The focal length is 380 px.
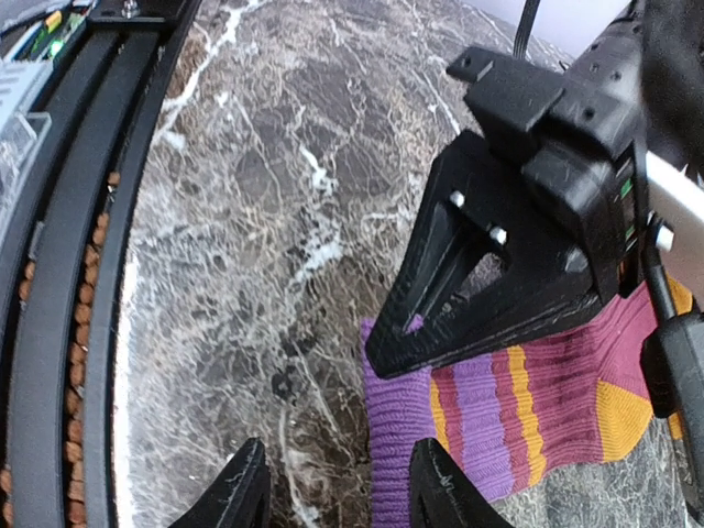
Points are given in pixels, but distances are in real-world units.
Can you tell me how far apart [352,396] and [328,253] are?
2.40 inches

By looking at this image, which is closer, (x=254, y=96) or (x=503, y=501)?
(x=503, y=501)

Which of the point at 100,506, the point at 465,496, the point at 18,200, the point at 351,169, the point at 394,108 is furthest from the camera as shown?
the point at 394,108

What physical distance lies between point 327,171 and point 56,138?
0.465 feet

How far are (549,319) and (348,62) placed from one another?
0.22 m

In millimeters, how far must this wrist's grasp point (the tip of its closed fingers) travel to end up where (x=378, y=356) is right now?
42

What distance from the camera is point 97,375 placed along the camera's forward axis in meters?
0.11

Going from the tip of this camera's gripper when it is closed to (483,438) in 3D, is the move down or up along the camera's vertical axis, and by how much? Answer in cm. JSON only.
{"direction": "down", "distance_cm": 1.8}

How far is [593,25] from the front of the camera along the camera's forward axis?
1.630 feet

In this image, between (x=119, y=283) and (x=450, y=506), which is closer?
(x=450, y=506)

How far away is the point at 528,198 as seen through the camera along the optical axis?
0.310 ft

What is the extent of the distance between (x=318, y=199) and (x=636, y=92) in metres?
0.14

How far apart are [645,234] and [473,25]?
419 mm

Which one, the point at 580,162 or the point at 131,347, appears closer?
the point at 580,162

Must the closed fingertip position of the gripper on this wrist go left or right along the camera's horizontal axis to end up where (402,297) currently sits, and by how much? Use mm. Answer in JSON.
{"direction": "right", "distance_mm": 20}

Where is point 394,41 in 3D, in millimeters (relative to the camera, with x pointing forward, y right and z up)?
(284, 46, 192)

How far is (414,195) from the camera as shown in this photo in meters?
0.20

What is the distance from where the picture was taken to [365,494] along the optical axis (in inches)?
4.66

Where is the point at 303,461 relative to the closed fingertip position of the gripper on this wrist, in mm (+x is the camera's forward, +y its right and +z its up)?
(25, -14, -16)

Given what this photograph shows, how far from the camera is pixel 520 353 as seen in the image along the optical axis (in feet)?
0.52

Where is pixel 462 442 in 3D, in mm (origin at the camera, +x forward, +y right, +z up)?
(131, 47, -69)

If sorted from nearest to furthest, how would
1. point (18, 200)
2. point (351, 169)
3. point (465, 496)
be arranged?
point (465, 496) → point (18, 200) → point (351, 169)

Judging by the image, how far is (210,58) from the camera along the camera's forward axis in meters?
0.20

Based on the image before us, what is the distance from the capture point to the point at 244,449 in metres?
0.08

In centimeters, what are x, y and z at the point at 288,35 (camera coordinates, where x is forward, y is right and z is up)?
(24.0, -3.9, 16.8)

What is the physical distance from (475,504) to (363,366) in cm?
7.9

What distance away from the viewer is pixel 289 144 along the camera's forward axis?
0.607ft
